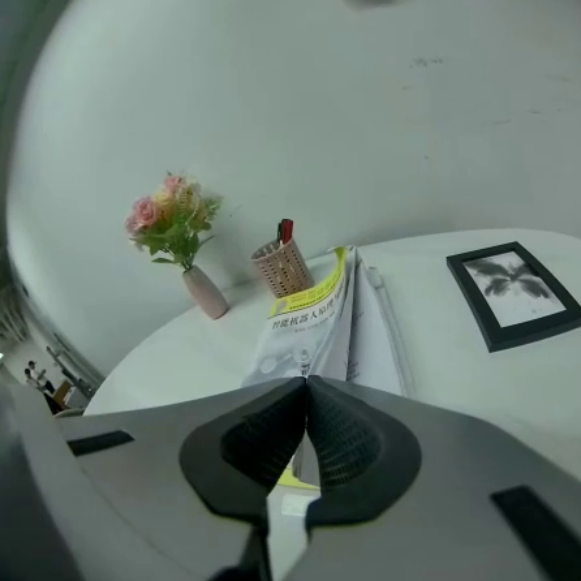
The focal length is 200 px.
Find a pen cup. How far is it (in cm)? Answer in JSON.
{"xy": [280, 267], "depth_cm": 33.7}
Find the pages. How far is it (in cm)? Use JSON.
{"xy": [375, 334], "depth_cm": 20.1}
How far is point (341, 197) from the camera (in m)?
0.403
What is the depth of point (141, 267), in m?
0.566
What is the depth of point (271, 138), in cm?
35.4
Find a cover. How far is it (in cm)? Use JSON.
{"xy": [305, 317], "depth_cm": 27.9}
